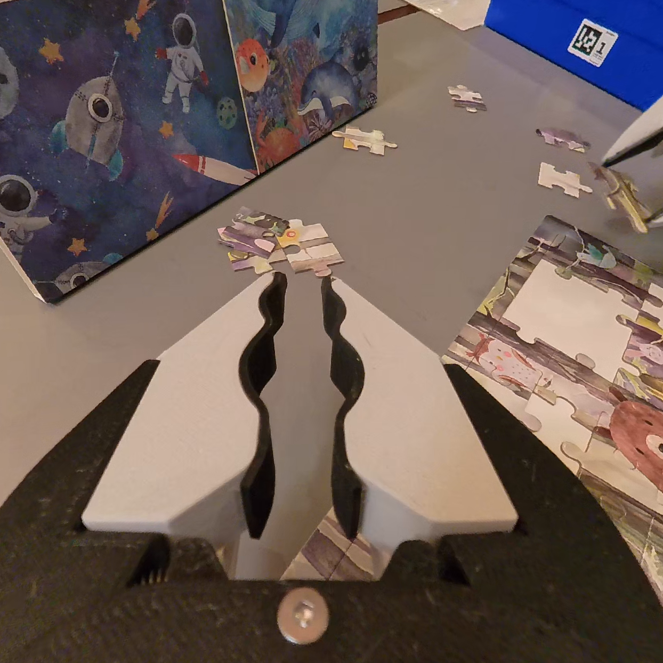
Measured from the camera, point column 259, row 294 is 12.0 cm away.
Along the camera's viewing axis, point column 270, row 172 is 28.8 cm out.
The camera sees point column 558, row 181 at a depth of 34.1 cm.
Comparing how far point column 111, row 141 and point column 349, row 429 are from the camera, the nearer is point column 349, row 429.
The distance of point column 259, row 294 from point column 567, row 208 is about 28.9 cm.
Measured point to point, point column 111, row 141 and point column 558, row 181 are 31.7 cm apart.
